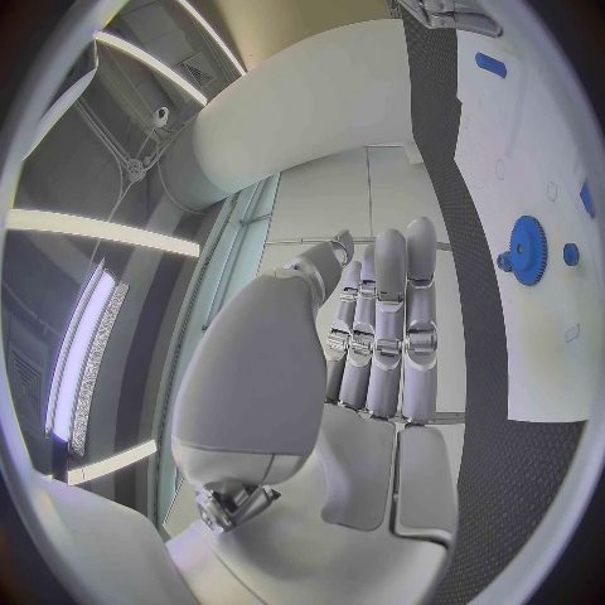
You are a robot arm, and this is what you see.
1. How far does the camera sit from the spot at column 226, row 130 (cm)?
96.6 centimeters
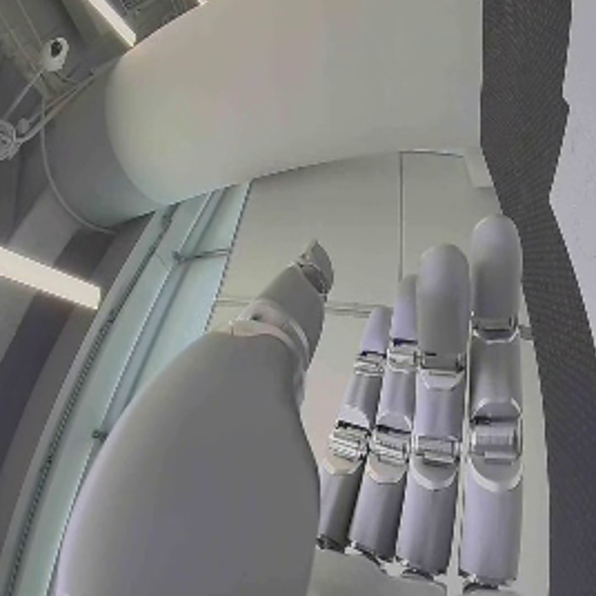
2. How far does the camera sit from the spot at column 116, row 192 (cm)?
159.9 centimeters
